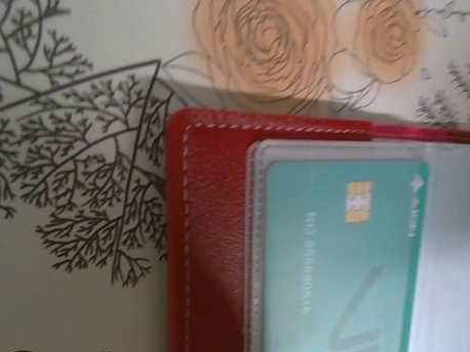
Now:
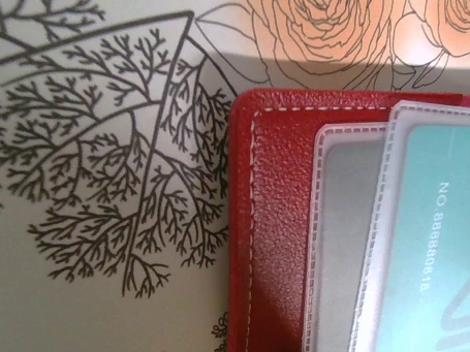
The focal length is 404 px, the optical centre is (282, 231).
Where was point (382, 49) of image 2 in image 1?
[320, 79]
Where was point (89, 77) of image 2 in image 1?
[82, 112]
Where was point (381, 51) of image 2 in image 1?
[319, 81]
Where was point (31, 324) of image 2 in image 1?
[38, 307]
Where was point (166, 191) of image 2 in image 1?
[145, 198]
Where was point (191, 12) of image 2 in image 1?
[159, 60]
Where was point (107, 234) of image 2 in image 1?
[98, 233]
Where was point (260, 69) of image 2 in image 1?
[216, 100]
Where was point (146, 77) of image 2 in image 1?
[125, 110]
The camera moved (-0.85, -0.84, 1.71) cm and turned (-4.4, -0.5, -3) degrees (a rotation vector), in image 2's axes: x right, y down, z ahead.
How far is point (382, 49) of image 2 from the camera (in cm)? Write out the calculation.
In image 1: (320, 79)
Lens distortion: small
With the camera's turn undone = (320, 79) rotated by (4.4, 0.5, 3) degrees = (334, 45)
Disparity in x = 334 - 382 = -48 px
Pixels from centre = 334 - 282 = 52 px
Depth = (focal length × move right - pixels from centre × move ahead) / disparity = (404 × (-0.85) - 52 × 1.71) / (-48) = (-343.4 - 88.92) / (-48) = -432.32 / (-48) = 9.0 cm
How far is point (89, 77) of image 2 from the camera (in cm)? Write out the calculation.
In image 1: (82, 112)
Lens distortion: small
With the camera's turn undone = (82, 112) rotated by (4.4, 0.5, 3) degrees = (88, 67)
Disparity in y = 67 - 77 = -10 px
Pixels from centre = 67 - 231 = -164 px
Depth = (focal length × move down - pixels from centre × move ahead) / disparity = (404 × (-0.84) - (-164) × 1.71) / (-10) = (-339.36 - (-280.44)) / (-10) = -58.92 / (-10) = 5.9 cm
